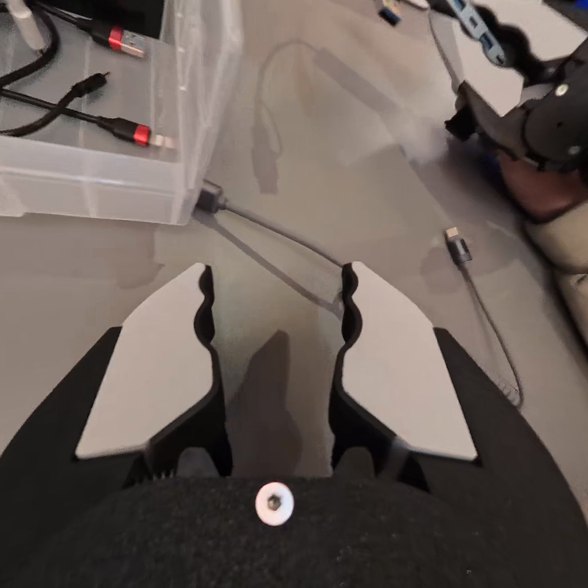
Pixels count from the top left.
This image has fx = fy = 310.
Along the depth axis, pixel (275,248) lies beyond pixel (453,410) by 12.0 cm.
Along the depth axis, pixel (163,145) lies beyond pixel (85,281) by 3.6 cm.
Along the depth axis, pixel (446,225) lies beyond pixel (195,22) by 15.2 cm.
